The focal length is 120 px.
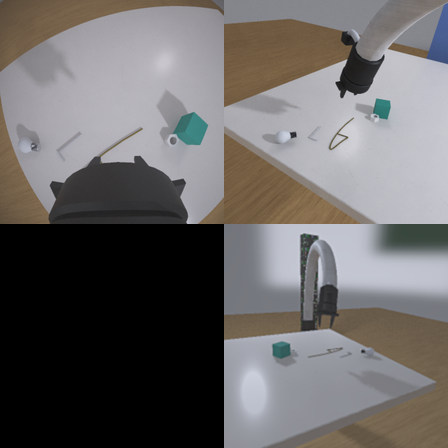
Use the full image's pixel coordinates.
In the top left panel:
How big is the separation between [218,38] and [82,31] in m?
0.555

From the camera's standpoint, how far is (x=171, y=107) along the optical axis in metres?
0.252

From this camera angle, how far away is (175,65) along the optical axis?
0.908ft

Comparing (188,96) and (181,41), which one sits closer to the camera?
(188,96)

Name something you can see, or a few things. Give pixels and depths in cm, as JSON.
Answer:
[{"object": "hex key", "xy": [66, 145], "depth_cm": 22.4}, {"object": "nut", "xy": [174, 141], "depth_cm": 22.9}, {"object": "cube", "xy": [191, 129], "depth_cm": 19.6}, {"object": "bulb", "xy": [28, 145], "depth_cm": 19.8}]

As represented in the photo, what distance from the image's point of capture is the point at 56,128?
234 millimetres

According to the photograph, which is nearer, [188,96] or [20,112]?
[20,112]

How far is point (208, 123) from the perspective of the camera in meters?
0.248

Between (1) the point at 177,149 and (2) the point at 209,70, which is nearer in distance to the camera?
(1) the point at 177,149

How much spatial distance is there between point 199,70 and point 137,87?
208mm

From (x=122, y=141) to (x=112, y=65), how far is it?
16.5 centimetres

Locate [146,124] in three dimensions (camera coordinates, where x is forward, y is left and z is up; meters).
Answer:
(0.242, -0.069, -0.026)

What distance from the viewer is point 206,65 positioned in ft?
0.942

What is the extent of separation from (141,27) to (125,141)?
316mm

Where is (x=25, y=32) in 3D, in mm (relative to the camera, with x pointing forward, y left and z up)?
(1094, 1111, 1010)

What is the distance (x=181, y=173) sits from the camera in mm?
221

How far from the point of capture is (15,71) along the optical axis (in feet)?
0.851

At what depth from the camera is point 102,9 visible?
46.77 inches
